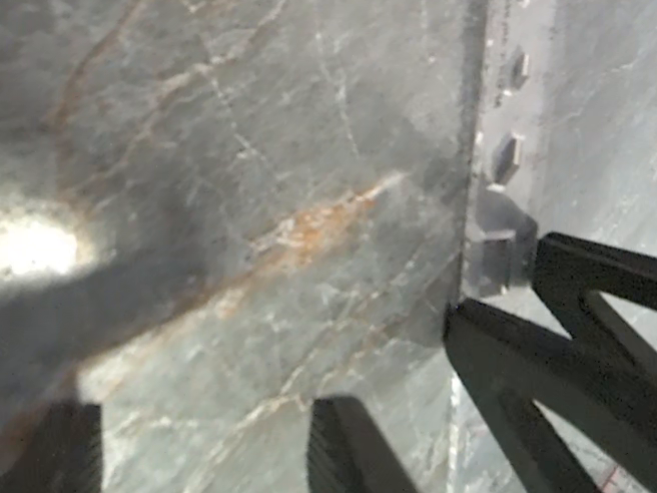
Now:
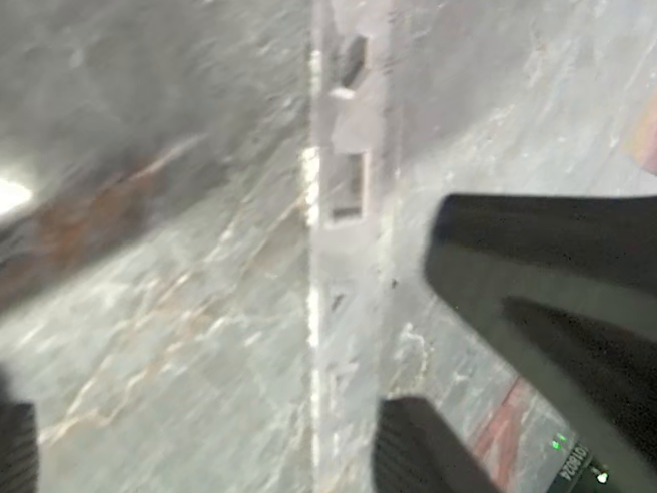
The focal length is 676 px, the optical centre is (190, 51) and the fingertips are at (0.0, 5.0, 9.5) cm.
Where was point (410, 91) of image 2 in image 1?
[558, 166]
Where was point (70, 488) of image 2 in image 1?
[270, 460]
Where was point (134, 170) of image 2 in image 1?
[359, 193]
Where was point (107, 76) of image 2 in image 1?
[357, 112]
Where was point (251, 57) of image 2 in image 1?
[451, 113]
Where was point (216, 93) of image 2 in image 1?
[423, 139]
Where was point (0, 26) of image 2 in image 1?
[302, 61]
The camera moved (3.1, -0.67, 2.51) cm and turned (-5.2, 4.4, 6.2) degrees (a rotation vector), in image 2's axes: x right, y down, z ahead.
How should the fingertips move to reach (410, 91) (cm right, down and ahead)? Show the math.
Match in image 1: (558, 166)
Lens distortion: small
With the camera's turn undone = (558, 166) rotated by (5.2, -4.4, -6.2) degrees = (497, 65)
Parallax in x = 497 - 410 = 87 px
Pixels from centre = 497 - 190 = 307 px
Depth = (focal length × move right - pixels from centre × move ahead) / parallax = (676 × 3.1 - 307 × 2.51) / 87 = (2095.6 - 770.57) / 87 = 1325.03 / 87 = 15.2 cm
Right of the camera = (x - centre x) × depth / focal length = (410 - 190) × 15.2 / 676 = 4.9 cm
Down from the camera = (y - centre y) × depth / focal length = (91 - 51) × 15.2 / 676 = 0.9 cm
From the fingertips = (right, down, depth) - fingertips = (4.9, 0.9, 15.2) - (0.0, 5.0, 9.5) = (4.9, -4.1, 5.7) cm
Would the fingertips close on that exact spot? no
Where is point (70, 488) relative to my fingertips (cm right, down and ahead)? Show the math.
Match in image 1: (270, 460)
Lens distortion: small
With the camera's turn undone = (270, 460) rotated by (5.2, -4.4, -6.2) degrees = (253, 370)
Parallax in x = 253 - 70 = 183 px
Pixels from centre = 253 - 190 = 63 px
Depth = (focal length × move right - pixels from centre × move ahead) / parallax = (676 × 3.1 - 63 × 2.51) / 183 = (2095.6 - 158.13) / 183 = 1937.47 / 183 = 10.6 cm
Right of the camera ≈ -1.9 cm
Down from the camera ≈ 6.4 cm
From the fingertips = (right, down, depth) - fingertips = (-1.9, 6.4, 10.6) - (0.0, 5.0, 9.5) = (-1.9, 1.4, 1.1) cm
Would the fingertips close on that exact spot? maybe
